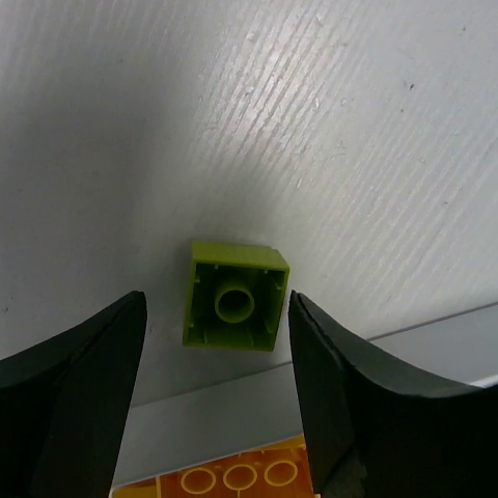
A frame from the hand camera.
How far across, left or right, is the lime green lego from the jaws, in inches?
Answer: Right 0.3 inches.
What's the z-distance of the lime green lego from the camera, in inches?
Answer: About 5.2 inches.
